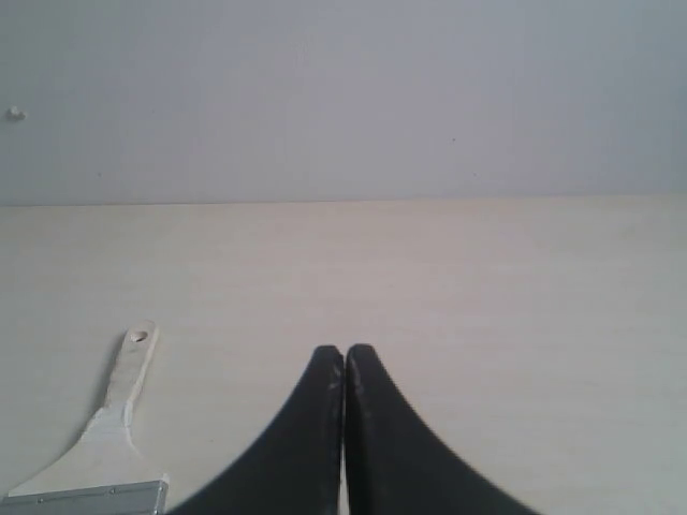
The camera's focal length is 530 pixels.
Q1. Measure how far the surface at (603, 372) and the surface at (601, 432) are from each other. Use mm.
A1. around 61 mm

Q2. Measure how far the surface at (247, 318) and the surface at (652, 326) are from each other. Use mm.
A2. around 346 mm

Q3. Measure how far the surface at (262, 483) and the surface at (39, 37) are from each other. Use mm.
A3. around 693 mm

Q4. camera to the surface at (603, 372) distance pls
Use mm.
A4. around 403 mm

Q5. Need the camera-distance difference: the surface at (611, 39) minus the surface at (601, 432). Use mm.
A5. around 217 mm

Q6. Which has the larger distance to the camera, the surface at (247, 318) or the surface at (39, 37)?
A6. the surface at (39, 37)

